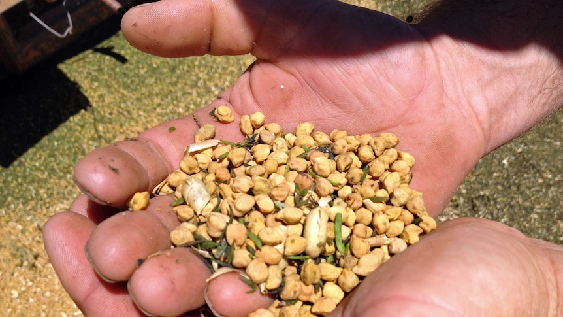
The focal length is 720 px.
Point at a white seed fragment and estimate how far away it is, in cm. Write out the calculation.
Location: (315, 231)
Edges: (313, 258), (317, 207)
Size in pixels = √((317 - 313)² + (258 - 207)²) = 51 px
Actual size ≈ 2.0 cm
Depth = focal length × actual size / size in pixels = 720 × 2.0 / 51 = 28.2 cm
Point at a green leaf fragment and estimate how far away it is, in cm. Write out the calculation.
Location: (338, 233)
Edges: (337, 213), (340, 253)
Size in pixels = √((340 - 337)² + (253 - 213)²) = 40 px
Actual size ≈ 1.6 cm
Depth = focal length × actual size / size in pixels = 720 × 1.6 / 40 = 28.8 cm
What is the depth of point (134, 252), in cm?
26.9
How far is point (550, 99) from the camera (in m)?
0.36
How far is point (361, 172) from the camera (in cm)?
30.3
